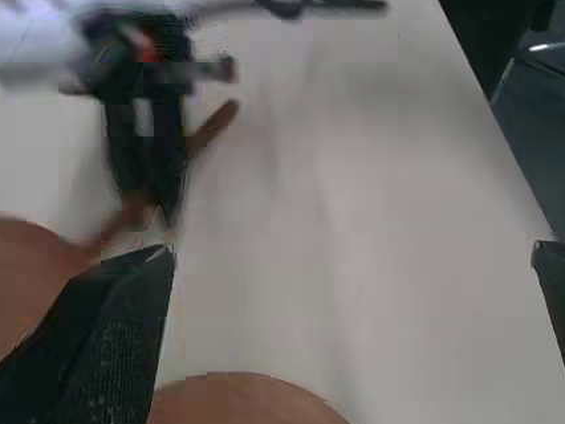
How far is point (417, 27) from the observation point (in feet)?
1.511

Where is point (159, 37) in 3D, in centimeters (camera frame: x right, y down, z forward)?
(-5.6, -8.0, 24.3)

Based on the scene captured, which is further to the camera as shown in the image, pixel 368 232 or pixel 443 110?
pixel 443 110

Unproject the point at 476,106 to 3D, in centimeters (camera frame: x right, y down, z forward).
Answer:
(14.4, -7.8, 37.9)

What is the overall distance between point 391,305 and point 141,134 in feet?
0.508

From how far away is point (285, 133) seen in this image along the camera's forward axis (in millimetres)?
378

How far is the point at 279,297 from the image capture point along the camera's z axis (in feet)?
0.935

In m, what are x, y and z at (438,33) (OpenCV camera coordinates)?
(0.137, -0.157, 0.452)

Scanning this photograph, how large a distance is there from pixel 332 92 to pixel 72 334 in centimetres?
36.3

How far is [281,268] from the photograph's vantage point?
0.298 meters

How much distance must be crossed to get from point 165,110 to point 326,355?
145 millimetres

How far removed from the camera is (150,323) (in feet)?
0.288

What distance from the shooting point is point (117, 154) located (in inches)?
10.50

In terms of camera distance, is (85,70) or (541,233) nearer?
(85,70)

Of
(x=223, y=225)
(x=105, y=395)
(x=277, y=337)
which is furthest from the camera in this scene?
(x=223, y=225)

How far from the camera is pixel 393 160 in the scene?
350mm

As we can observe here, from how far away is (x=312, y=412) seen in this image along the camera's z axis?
0.231 metres

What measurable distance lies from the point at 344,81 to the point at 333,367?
0.243 metres

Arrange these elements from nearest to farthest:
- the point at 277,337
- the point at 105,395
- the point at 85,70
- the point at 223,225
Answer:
the point at 105,395 → the point at 85,70 → the point at 277,337 → the point at 223,225

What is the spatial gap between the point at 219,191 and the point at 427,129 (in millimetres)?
154

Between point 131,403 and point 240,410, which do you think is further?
point 240,410

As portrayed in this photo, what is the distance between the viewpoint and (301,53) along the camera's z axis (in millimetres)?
444

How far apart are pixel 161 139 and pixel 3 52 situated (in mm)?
87
